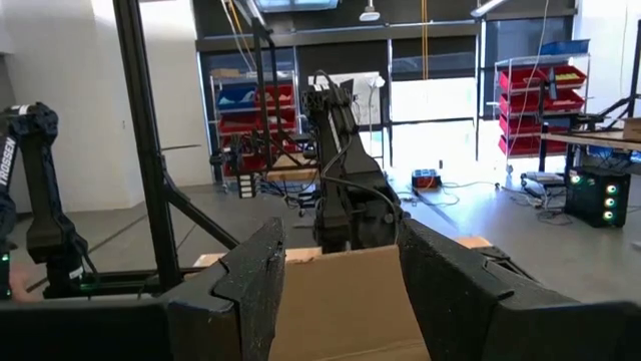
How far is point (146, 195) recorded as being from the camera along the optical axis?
2.199ft

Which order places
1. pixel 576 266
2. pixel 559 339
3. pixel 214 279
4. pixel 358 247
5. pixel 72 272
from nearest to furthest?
pixel 559 339
pixel 214 279
pixel 358 247
pixel 72 272
pixel 576 266

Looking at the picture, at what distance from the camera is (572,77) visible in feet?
13.113

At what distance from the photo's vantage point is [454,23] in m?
4.423

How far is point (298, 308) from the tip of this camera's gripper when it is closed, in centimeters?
24.0

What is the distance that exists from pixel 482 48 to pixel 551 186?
2.084 m

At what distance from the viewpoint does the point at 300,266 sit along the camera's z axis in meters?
0.322

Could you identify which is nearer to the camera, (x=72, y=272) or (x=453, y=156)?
(x=72, y=272)

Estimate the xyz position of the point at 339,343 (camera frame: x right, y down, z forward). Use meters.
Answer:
(0.021, 0.164, 0.325)

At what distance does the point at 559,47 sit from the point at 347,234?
507.6 centimetres

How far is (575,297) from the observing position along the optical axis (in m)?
2.031

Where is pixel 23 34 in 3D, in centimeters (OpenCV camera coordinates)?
(-355.7, -175.5, 390.7)

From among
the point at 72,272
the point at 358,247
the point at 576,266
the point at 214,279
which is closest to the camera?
the point at 214,279

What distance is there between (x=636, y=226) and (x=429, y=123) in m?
2.467

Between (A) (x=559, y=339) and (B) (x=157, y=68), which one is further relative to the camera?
(B) (x=157, y=68)

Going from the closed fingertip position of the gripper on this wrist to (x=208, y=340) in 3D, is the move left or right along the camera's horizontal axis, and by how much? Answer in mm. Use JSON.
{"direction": "left", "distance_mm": 26}

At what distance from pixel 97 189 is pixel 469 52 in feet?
17.628

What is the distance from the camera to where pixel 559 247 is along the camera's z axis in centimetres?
268.7

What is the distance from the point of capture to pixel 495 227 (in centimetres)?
317.9

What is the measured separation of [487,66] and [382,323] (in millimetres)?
5088

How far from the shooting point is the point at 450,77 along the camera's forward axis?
455.3cm

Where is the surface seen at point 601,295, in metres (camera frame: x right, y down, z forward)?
(1.789, 0.727, 2.031)

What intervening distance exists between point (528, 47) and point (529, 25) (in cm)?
29.2

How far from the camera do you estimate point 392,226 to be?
0.470 meters

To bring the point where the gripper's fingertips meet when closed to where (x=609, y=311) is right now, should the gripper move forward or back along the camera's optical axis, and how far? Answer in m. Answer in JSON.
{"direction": "back", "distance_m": 0.072}

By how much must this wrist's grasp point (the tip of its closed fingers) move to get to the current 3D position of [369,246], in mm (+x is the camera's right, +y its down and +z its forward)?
(60, 73, 341)

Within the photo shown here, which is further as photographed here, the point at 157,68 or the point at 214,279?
the point at 157,68
